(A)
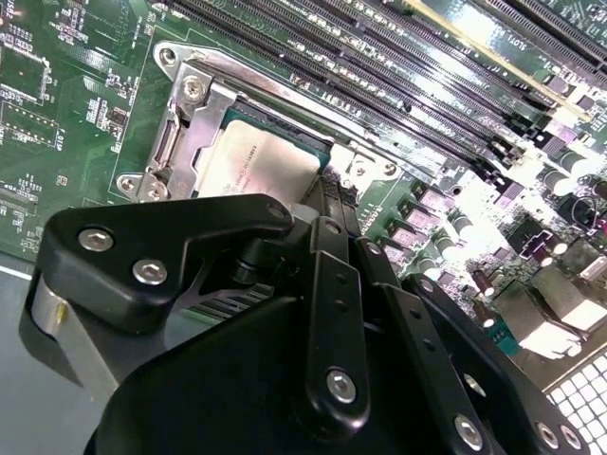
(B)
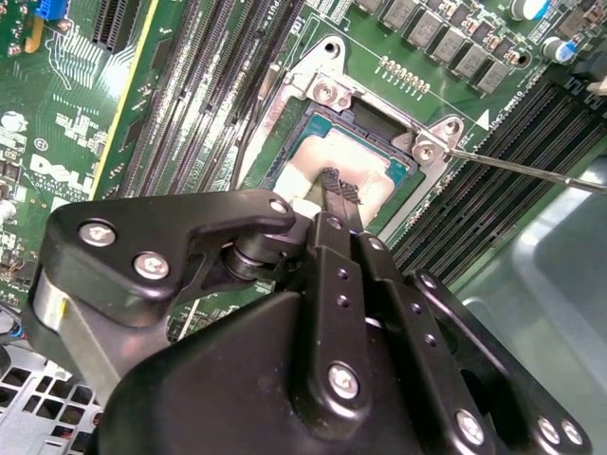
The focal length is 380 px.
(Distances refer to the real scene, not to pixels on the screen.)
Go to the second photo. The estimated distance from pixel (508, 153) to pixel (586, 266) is 0.053 m.
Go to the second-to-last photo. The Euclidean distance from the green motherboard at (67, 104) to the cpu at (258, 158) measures 0.075 m.
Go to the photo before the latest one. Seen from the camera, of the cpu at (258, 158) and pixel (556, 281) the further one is pixel (556, 281).
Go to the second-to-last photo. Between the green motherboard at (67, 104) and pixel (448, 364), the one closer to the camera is pixel (448, 364).
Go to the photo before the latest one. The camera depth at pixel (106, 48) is 0.130 m.
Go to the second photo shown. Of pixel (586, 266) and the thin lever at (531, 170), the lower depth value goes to the thin lever at (531, 170).
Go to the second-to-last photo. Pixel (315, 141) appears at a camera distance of 0.146 m.
